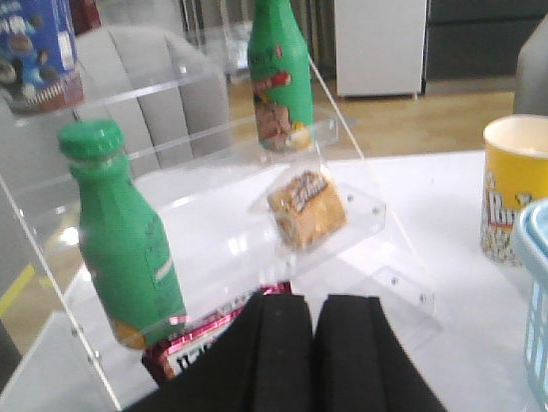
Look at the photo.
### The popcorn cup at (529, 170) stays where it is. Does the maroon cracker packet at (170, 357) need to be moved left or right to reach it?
Right

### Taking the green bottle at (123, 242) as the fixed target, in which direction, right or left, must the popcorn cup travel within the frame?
Left

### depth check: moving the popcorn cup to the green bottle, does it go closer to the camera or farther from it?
Closer

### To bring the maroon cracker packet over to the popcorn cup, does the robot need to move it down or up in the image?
Up

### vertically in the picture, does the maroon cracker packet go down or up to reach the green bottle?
Up

